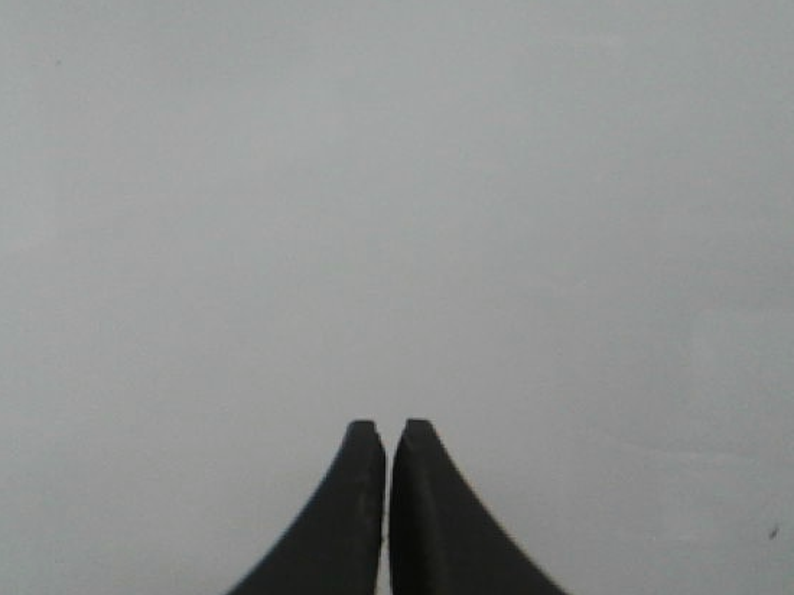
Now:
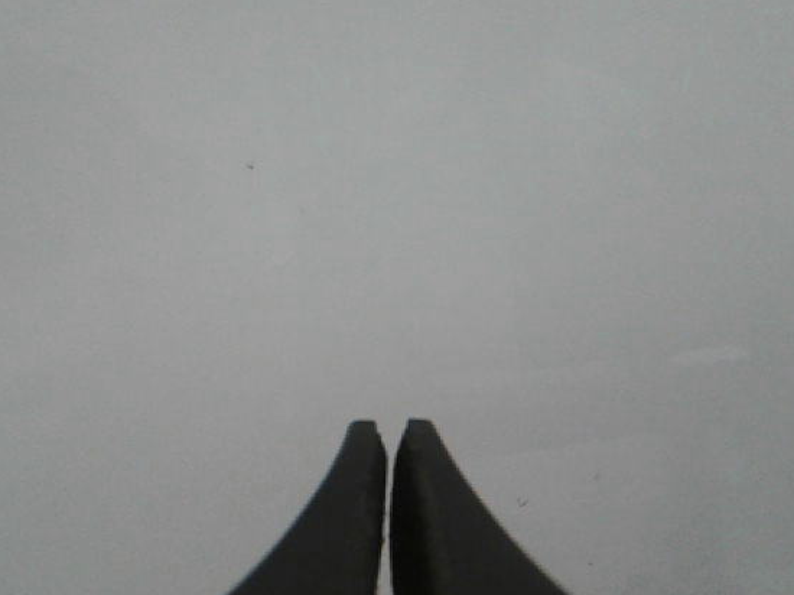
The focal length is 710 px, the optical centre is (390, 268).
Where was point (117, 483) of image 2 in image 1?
[417, 244]
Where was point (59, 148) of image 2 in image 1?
out of view
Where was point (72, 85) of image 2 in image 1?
out of view
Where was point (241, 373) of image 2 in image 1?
[559, 148]
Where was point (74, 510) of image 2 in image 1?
[375, 264]
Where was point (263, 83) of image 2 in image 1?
out of view
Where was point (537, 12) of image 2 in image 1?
out of view
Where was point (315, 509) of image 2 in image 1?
on the gripper
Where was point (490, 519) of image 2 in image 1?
on the gripper
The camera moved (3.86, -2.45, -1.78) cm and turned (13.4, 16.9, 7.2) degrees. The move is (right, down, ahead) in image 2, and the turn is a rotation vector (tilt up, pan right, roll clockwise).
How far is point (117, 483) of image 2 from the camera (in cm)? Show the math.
Same point in image 1: (417, 244)
Lens distortion: small
Without the rotation = (417, 244) rotated by (-13.4, -16.9, -7.2) degrees = (209, 425)
Disparity in x = 209 - 117 = 92 px
Pixels from centre = 209 - 390 = -181 px
Depth = (focal length * move right - pixels from centre * move ahead) / disparity = (710 * 3.86 - (-181) * (-1.78)) / 92 = (2740.6 - 322.18) / 92 = 2418.42 / 92 = 26.3 cm
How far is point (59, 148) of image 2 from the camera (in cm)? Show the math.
Same point in image 1: out of view, so can't triangulate
Depth by eye ~ 27.1 cm
